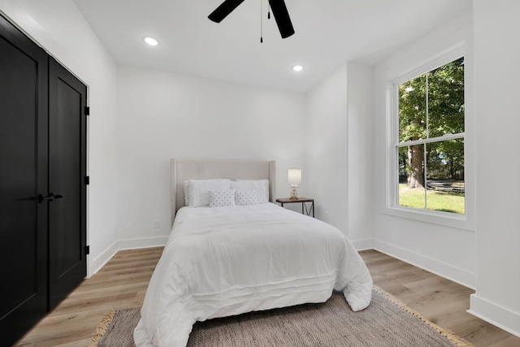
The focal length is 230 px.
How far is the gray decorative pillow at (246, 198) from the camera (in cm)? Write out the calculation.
Opposite edges: (234, 197), (258, 197)
Physical size ~ 35.6 cm
Size in the image = 258 - 234 = 24 px
Distance = focal length * physical size / size in the image = 230 * 35.6 / 24 = 341.2 cm
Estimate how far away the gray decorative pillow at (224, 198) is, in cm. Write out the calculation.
Opposite edges: (209, 199), (234, 197)
Physical size ~ 36.7 cm
Size in the image = sqrt((234 - 209)**2 + (199 - 197)**2) = 25 px
Distance = focal length * physical size / size in the image = 230 * 36.7 / 25 = 337.6 cm
